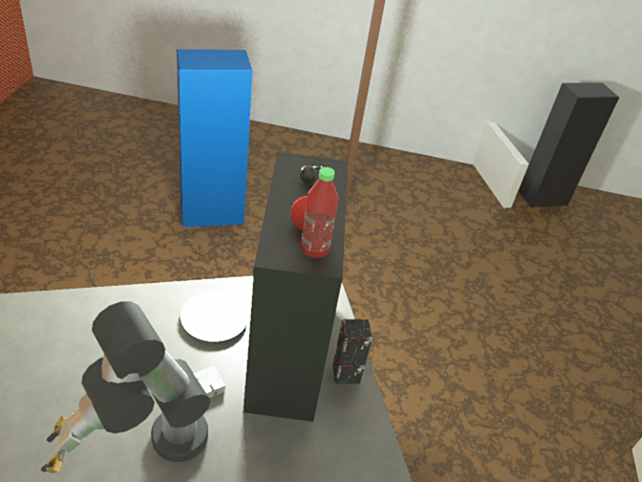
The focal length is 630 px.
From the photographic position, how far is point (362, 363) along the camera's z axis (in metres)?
1.741

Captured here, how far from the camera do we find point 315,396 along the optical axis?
1614mm

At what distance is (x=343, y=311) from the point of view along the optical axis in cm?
200.8

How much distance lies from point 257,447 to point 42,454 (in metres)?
0.526

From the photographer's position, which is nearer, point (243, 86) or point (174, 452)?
point (174, 452)

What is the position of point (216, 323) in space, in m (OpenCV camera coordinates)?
(-0.316, 0.250, 1.897)

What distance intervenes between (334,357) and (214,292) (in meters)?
0.442

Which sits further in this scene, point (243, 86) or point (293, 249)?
point (243, 86)

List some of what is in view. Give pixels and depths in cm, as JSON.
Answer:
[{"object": "bottle", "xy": [320, 215], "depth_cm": 130.4}, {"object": "ball", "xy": [308, 174], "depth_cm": 155.8}, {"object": "box", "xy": [352, 351], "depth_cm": 170.2}, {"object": "plate", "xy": [214, 316], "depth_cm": 191.9}]

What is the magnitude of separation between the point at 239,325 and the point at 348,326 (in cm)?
37.5

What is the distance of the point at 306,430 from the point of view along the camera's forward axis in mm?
1665

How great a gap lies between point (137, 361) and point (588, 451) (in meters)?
2.083

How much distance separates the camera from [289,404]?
1643 mm

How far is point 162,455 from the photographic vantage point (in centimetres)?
154.1

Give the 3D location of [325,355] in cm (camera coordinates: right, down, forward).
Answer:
(1.0, 27.3, 150.7)

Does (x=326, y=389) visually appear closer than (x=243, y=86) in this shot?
Yes

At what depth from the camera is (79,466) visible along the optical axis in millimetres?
1509

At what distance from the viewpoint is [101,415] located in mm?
1210
